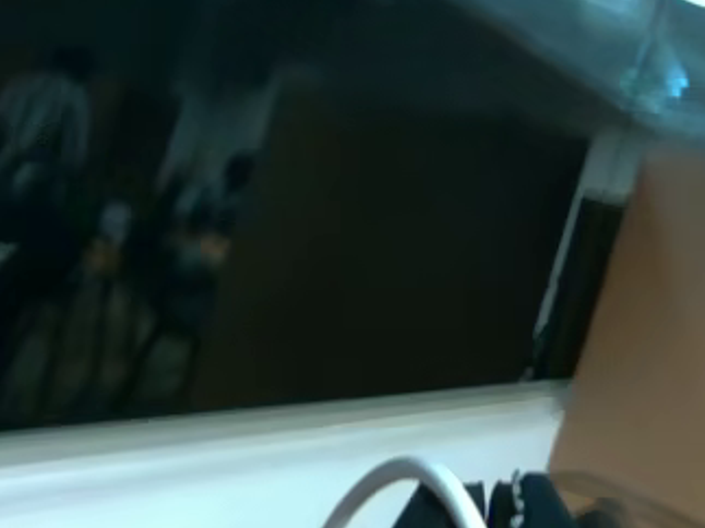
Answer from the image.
Q1. how about the point at column 73, row 378, is it farther than 20 cm from the camera
Yes or no?
A1. Yes.

Q2. Checking: how far is the point at column 385, row 25 from the point at column 548, row 44, in centimeters? Digits only.
A2. 29.4

Q3. Find the difference in distance from the camera, the point at column 385, row 25 versus the point at column 114, row 276. Use centimeters. Digits only.
A3. 10.9

Q4. Compare the point at column 588, row 234 with the point at column 169, row 430: which one is closer to the camera?
A4. point at column 169, row 430

Q5. Say the depth of the point at column 417, row 134. Use centimeters. Digits only.
A5. 75.1

Q6. How far does the point at column 548, row 44 lie from the point of view of this shot, in centimeters? Digits only.
A6. 87.0

Q7. Please compute the straight-line distance between the point at column 169, row 430 and the point at column 588, row 234. Use centimeters. Digits only.
A7. 66.1

